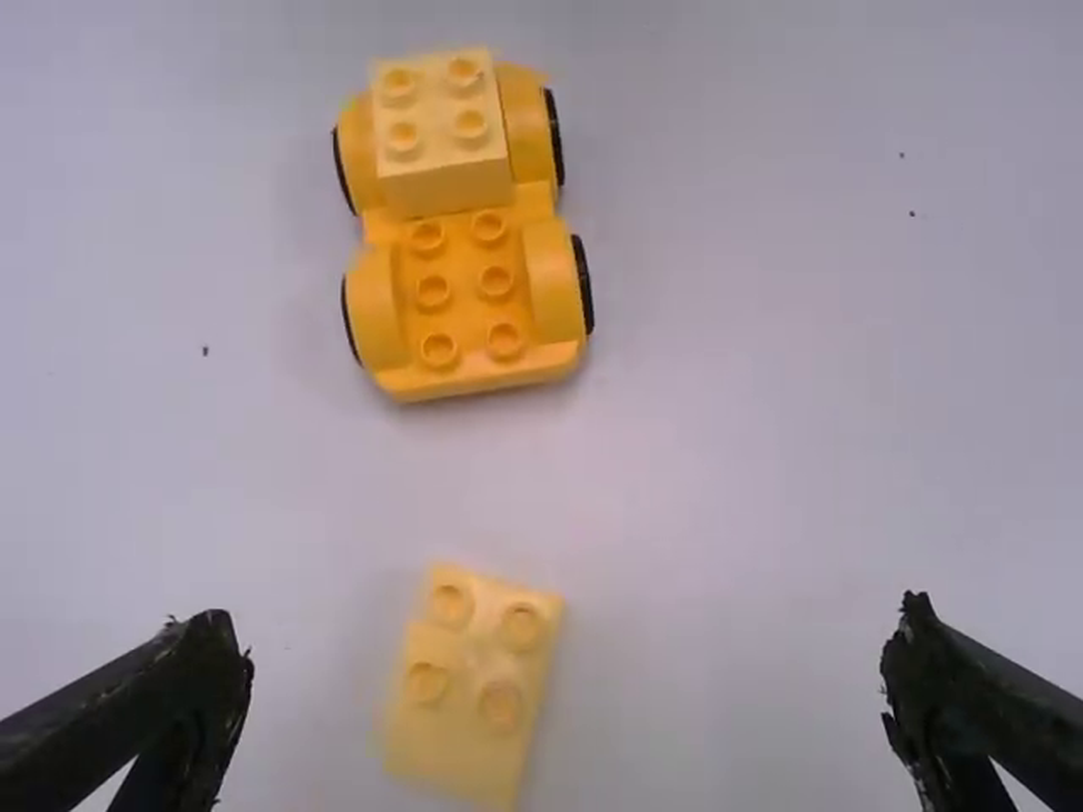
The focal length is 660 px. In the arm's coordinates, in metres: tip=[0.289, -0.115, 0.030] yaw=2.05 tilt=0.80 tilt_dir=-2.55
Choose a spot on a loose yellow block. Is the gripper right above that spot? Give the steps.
Loose yellow block: at (466, 692)
Going straight down, the gripper lands at: (590, 648)
Gap right in the picture ≈ -0.025 m
Gap up in the picture ≈ -0.009 m
Picture right, in the arm's axes = (cos(yaw), sin(yaw)) = (cos(2.05), sin(2.05)) = (-0.461, 0.887)
Picture up, in the arm's axes = (-sin(yaw), cos(yaw)) = (-0.887, -0.461)
Move = gap right × picture right + gap up × picture up = -0.025 × (-0.461, 0.887) + (-0.009) × (-0.887, -0.461) = (0.020, -0.018) m
Goal = tip + move = (0.289, -0.115) + (0.020, -0.018) = (0.309, -0.133) m
Distance to move = √(0.020² + (-0.018)²) = 0.027 m
Lined up (within 0.02 m)? 0.027 ≥ 0.02, so no
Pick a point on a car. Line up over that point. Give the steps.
Car: at (552, 276)
Going straight down, the gripper lands at: (590, 648)
Gap right in the picture ≈ -0.005 m
Gap up in the picture ≈ 0.082 m
Picture right, in the arm's axes = (cos(yaw), sin(yaw)) = (cos(2.05), sin(2.05)) = (-0.461, 0.887)
Picture up, in the arm's axes = (-sin(yaw), cos(yaw)) = (-0.887, -0.461)
Move = gap right × picture right + gap up × picture up = -0.005 × (-0.461, 0.887) + 0.082 × (-0.887, -0.461) = (-0.070, -0.042) m
Goal = tip + move = (0.289, -0.115) + (-0.070, -0.042) = (0.219, -0.157) m
Distance to move = √((-0.070)² + (-0.042)²) = 0.082 m
Lined up already (within 0.02 m)? 0.082 ≥ 0.02, so no
